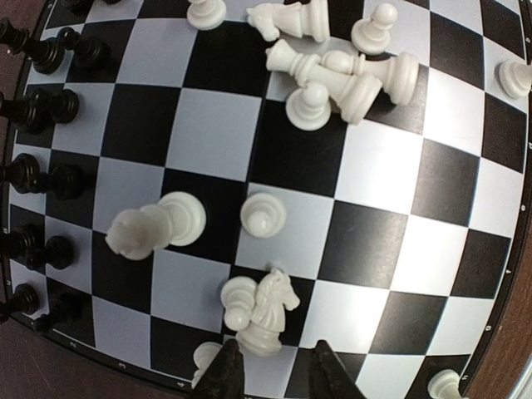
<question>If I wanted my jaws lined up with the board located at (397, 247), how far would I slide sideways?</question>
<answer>I'd say 47 mm to the right.</answer>
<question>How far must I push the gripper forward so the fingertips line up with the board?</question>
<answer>24 mm forward.</answer>
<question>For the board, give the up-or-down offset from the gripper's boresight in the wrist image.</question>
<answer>Go 30 mm up.</answer>
